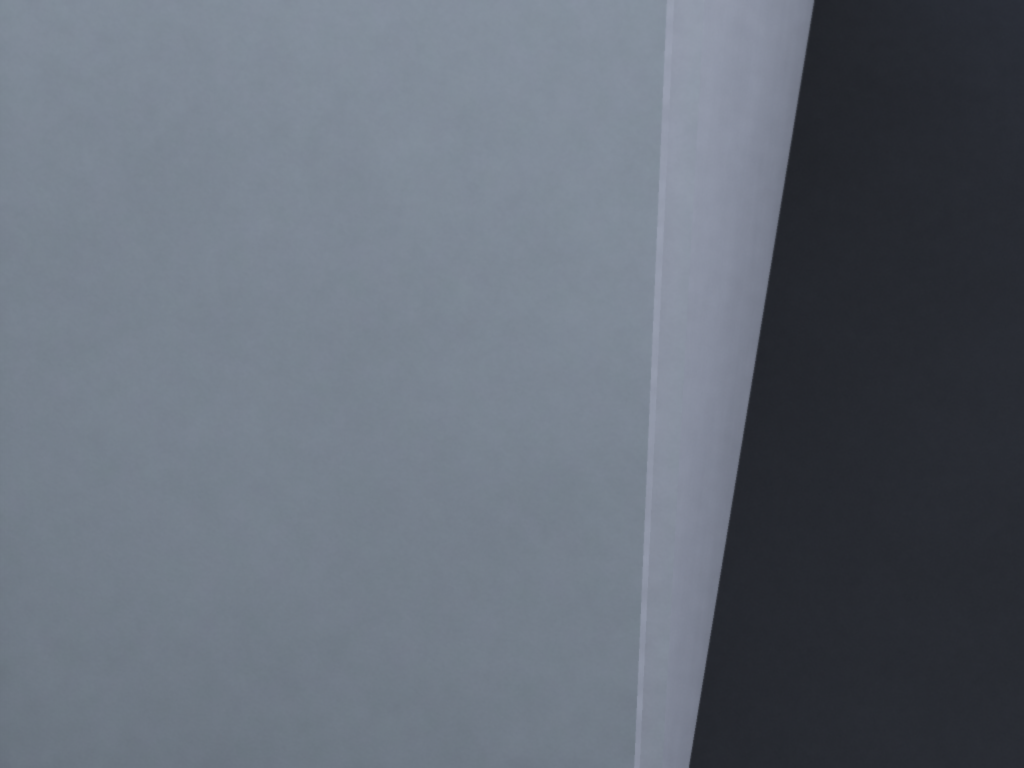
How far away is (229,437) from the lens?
0.947ft

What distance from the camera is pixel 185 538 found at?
0.992 feet

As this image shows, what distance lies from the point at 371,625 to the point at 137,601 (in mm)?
36

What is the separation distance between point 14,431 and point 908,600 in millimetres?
215

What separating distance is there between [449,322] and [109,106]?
5.0 cm

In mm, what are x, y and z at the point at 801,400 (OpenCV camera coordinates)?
(68, 4, 495)

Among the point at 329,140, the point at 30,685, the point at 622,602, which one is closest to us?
the point at 329,140

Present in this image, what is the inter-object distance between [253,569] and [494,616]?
1.40 inches

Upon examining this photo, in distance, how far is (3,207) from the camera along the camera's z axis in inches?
10.69

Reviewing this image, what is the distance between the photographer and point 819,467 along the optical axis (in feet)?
1.561

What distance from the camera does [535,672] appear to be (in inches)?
12.03

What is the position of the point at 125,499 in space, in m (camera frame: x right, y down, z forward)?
(-0.055, 0.016, 0.300)

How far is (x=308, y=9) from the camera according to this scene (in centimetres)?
24.5

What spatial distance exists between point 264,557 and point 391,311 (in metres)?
0.051

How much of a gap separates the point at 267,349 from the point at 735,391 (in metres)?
0.166

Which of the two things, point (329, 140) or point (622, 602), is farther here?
point (622, 602)

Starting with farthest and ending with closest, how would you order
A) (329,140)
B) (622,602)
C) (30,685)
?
1. (30,685)
2. (622,602)
3. (329,140)

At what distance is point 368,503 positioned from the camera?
0.956 feet

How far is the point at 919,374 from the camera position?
1.649ft

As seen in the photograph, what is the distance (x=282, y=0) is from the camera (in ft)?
0.804

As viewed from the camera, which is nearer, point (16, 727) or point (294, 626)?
point (294, 626)

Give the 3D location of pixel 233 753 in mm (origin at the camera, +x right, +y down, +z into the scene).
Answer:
(-44, 58, 329)
